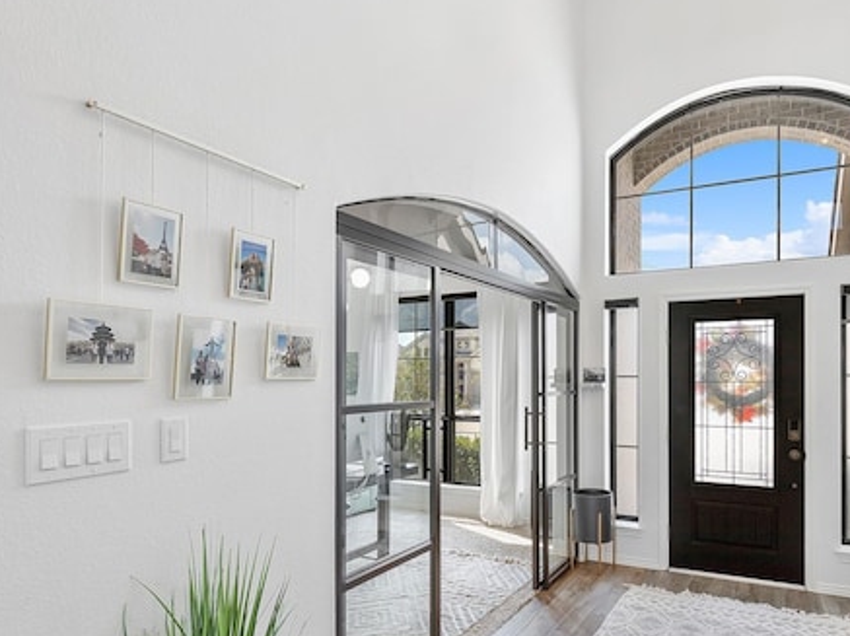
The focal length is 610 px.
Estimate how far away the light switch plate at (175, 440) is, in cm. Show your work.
Endpoints: (173, 417), (174, 462)
Real size ≈ 12.5 cm
Size in pixels = sqrt((174 - 173)^2 + (462 - 417)^2) = 45 px
Depth = focal length * real size / size in pixels = 610 * 12.5 / 45 = 169.4 cm
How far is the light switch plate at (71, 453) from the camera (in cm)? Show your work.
Endpoints: (23, 457), (131, 450)
Real size ≈ 25.6 cm
Size in pixels = sqrt((131 - 23)^2 + (457 - 450)^2) = 108 px
Depth = focal length * real size / size in pixels = 610 * 25.6 / 108 = 144.6 cm
